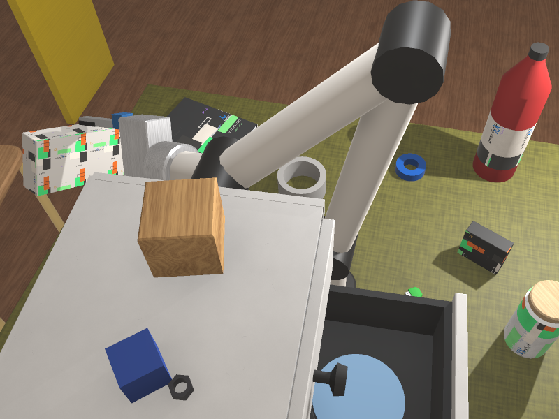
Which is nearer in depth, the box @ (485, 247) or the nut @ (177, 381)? Closer: the nut
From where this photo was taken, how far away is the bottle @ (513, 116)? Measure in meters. Somewhere near 1.041 metres.
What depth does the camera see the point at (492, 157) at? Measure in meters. Approximately 1.139 metres.
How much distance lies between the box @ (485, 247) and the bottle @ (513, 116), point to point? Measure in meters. Estimated: 0.250 metres.
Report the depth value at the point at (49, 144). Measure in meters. Estimated at 0.814 metres.
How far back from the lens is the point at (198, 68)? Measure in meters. Close to 2.395 metres.
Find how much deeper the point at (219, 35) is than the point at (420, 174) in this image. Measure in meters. 1.338 metres farther.
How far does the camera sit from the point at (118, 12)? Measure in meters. Maybe 2.669 metres.
